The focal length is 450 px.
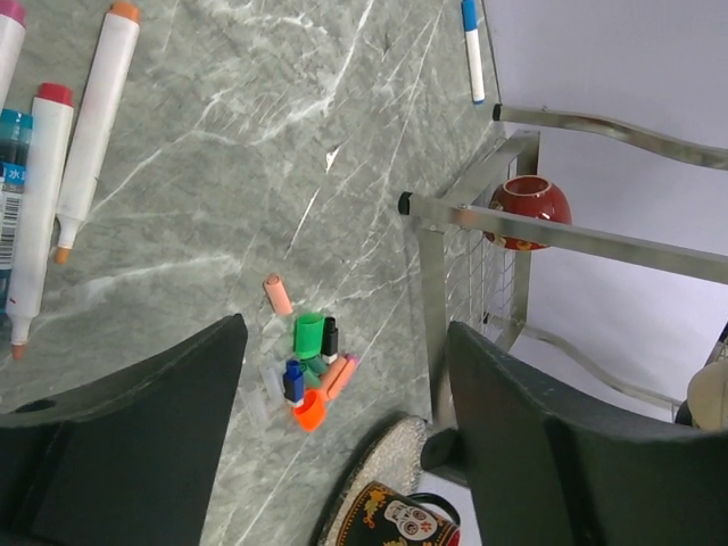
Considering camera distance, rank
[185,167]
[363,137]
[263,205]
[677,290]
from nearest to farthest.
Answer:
[185,167] < [263,205] < [363,137] < [677,290]

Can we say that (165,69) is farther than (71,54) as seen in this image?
Yes

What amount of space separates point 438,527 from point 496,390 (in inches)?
18.43

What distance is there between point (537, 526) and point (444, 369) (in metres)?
0.498

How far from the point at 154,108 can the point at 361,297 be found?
10.16 inches

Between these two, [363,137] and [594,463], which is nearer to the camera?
[594,463]

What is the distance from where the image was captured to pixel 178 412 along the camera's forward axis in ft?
0.324

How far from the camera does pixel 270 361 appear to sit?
0.336 meters

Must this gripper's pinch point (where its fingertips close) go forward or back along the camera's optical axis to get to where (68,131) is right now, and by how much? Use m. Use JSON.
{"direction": "forward", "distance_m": 0.026}

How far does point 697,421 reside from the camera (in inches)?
19.91

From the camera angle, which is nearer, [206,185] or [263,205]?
[206,185]

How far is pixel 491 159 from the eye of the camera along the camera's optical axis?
1.854 feet

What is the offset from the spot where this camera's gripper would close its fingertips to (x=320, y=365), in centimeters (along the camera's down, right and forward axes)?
(5.8, -3.0, 22.7)

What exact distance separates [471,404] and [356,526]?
1.498ft

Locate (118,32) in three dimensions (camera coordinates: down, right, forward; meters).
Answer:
(-0.101, -0.101, 0.182)

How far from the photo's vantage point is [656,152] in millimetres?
494

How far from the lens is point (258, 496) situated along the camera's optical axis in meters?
0.368

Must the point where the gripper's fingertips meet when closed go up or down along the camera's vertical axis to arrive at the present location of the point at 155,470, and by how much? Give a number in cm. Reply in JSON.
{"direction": "down", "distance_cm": 2.1}

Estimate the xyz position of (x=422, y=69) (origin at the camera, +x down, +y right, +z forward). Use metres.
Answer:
(-0.194, 0.057, 0.417)

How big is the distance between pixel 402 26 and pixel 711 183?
0.552 metres

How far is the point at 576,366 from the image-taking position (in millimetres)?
792

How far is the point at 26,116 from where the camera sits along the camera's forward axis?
165mm

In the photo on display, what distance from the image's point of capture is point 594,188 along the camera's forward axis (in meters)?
0.763

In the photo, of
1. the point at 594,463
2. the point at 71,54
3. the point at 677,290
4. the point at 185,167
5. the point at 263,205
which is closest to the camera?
the point at 594,463

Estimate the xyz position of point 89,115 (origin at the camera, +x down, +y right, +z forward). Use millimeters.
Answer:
(-66, -113, 183)

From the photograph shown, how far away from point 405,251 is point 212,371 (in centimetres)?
38.0

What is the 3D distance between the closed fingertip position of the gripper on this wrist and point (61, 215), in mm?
130
